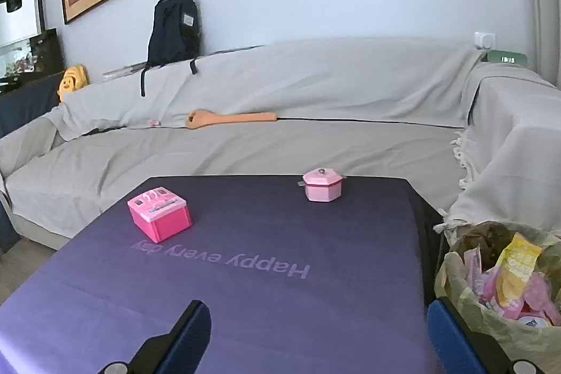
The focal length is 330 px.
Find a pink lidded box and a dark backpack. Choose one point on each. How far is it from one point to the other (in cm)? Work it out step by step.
Pink lidded box: pixel (324, 185), depth ≈ 53.6 cm
Dark backpack: pixel (174, 30), depth ≈ 122.3 cm
Difference in the image plane ≈ 105.5 cm
Depth difference = 122.3 - 53.6 = 68.7 cm
Straight-line distance = sqrt(difference in the image plane^2 + depth difference^2) = sqrt(105.5^2 + 68.7^2) = 125.9 cm
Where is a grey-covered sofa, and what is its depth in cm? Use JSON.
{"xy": [267, 137], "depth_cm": 95.8}
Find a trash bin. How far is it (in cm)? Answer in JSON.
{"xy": [556, 345], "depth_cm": 26.1}
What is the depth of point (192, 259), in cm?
42.7
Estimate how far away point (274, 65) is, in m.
1.121
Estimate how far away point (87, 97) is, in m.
1.459
